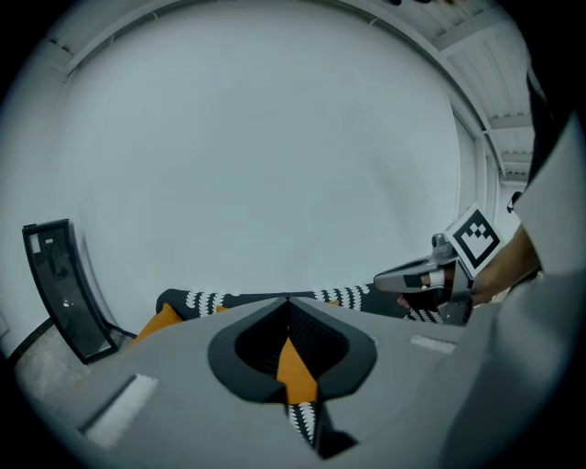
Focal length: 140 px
The surface at (292,284) closer than 100 centimetres to the lens? Answer yes or no.
Answer: yes
i need the depth for the surface at (182,164)
Report lengths in centimetres. Leave out the unit.
Answer: 44.8
Now determine: the surface at (319,162) or the surface at (362,244), which is farther from the camera?
Answer: surface at (362,244)
dist the surface at (362,244) to the surface at (216,151)? Report lengths in centimetres. Leave out the unit.
Answer: 78.3
Tell me the distance from the viewpoint to the surface at (216,151). Report lengths in centimetres. Leave out the unit.
Answer: 46.6
What's the distance from my viewpoint to the surface at (181,240)? Report lengths in centimetres. Leave out the unit.
Answer: 50.8
Could you estimate how far the surface at (178,203) is from the camera? Report lengths in centimetres. Leave out the unit.
Answer: 47.8
